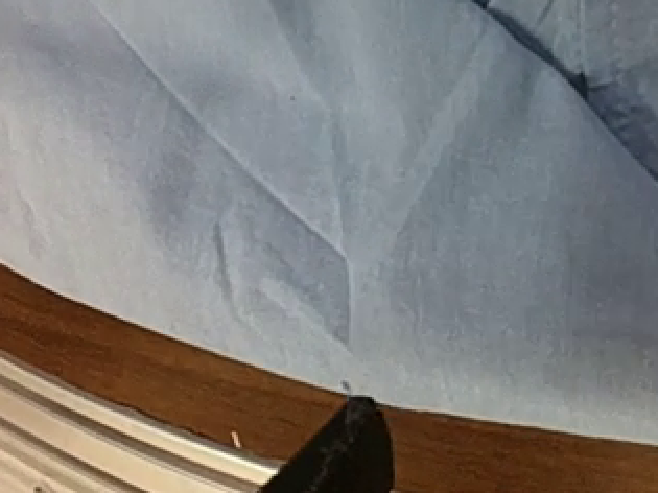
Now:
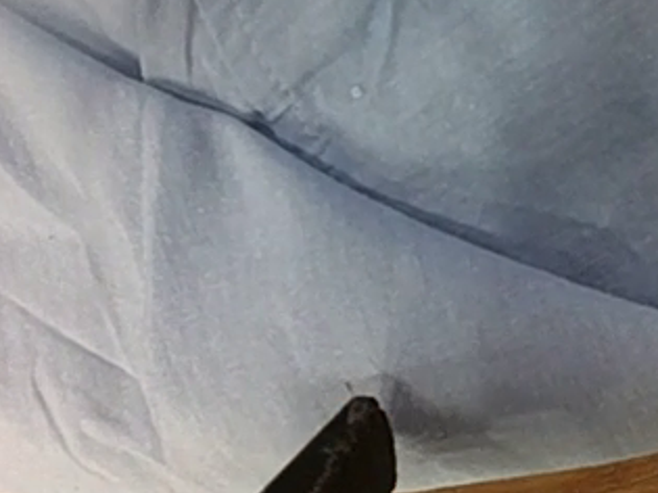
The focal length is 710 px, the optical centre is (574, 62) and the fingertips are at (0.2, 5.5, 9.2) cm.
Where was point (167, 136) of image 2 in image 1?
[499, 69]
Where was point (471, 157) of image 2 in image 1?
out of view
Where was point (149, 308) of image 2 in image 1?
[405, 205]
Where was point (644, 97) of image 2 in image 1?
out of view
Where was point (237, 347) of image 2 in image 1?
[490, 269]
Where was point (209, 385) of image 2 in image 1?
[444, 292]
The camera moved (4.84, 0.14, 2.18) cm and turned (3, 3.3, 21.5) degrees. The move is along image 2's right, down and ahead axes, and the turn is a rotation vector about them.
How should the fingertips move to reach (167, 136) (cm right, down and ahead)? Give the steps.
In image 1: (499, 69)
Lens distortion: too large to triangulate
Depth by eye: about 10.5 cm
Right of the camera: about -6.8 cm
Down from the camera: about 1.2 cm
From the fingertips = (right, down, depth) - fingertips = (-6.8, 1.2, 10.5) - (0.2, 5.5, 9.2) = (-7.0, -4.3, 1.3) cm
If I closed now, would that point be between the fingertips? no
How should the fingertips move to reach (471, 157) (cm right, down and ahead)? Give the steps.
In image 1: out of view, so can't triangulate
Depth by eye: about 10.3 cm
Right of the camera = (x - centre x) * depth / focal length = (471 - 574) * 10.3 / 710 = -1.5 cm
Down from the camera = (y - centre y) * depth / focal length = (157 - 62) * 10.3 / 710 = 1.4 cm
From the fingertips = (right, down, depth) - fingertips = (-1.5, 1.4, 10.3) - (0.2, 5.5, 9.2) = (-1.7, -4.1, 1.1) cm
If I closed now, would that point be between the fingertips? no
